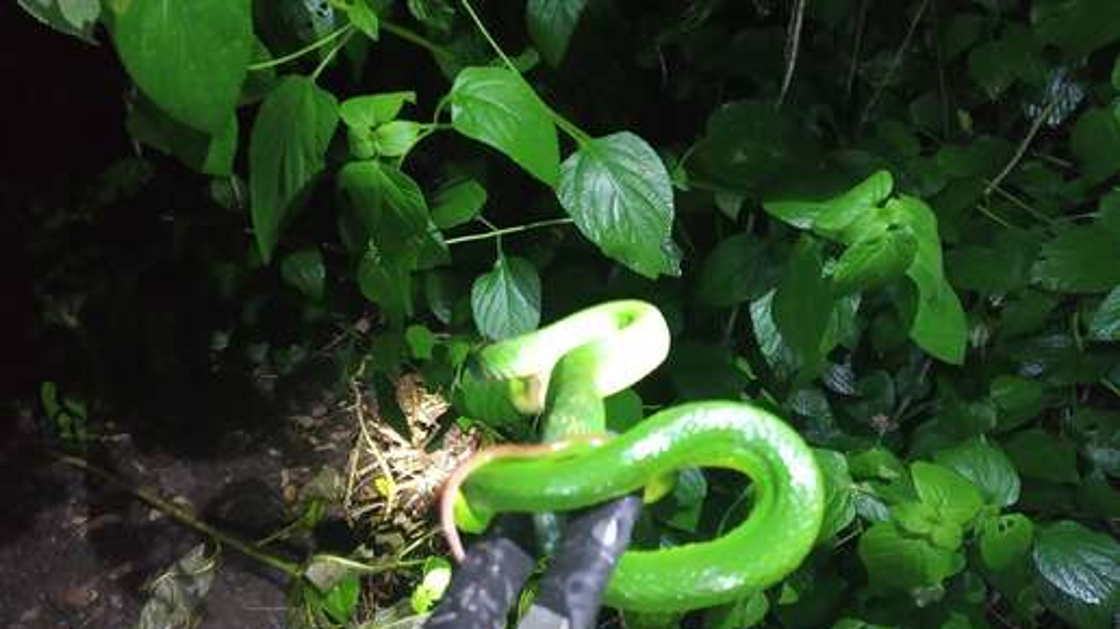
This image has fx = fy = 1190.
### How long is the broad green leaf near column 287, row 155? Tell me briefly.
7.0cm, roughly.

